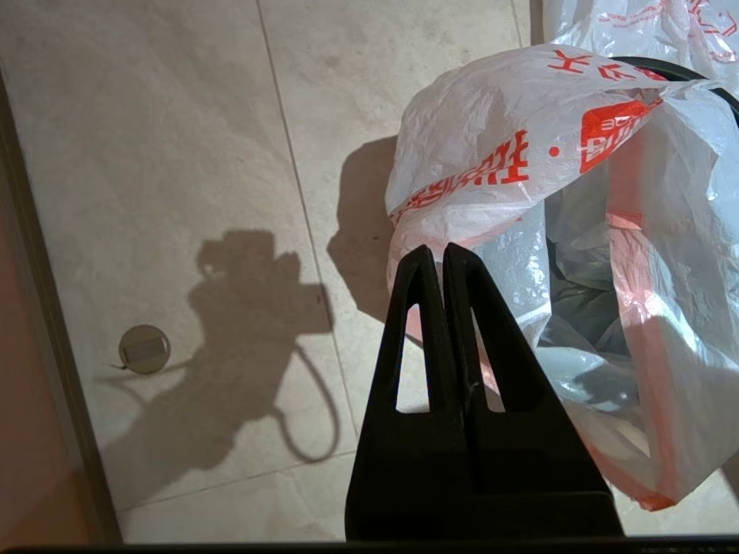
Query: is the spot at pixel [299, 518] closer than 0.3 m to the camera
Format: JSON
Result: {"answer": false}
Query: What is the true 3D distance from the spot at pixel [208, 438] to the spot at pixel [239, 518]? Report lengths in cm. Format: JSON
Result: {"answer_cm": 10.6}
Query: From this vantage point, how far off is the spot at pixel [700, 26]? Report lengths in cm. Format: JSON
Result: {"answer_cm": 53.1}
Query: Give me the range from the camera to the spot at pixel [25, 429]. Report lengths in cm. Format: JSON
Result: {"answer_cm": 52.0}
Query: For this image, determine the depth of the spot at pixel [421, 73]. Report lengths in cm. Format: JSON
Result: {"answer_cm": 61.2}
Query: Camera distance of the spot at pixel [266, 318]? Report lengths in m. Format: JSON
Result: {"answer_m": 0.611}
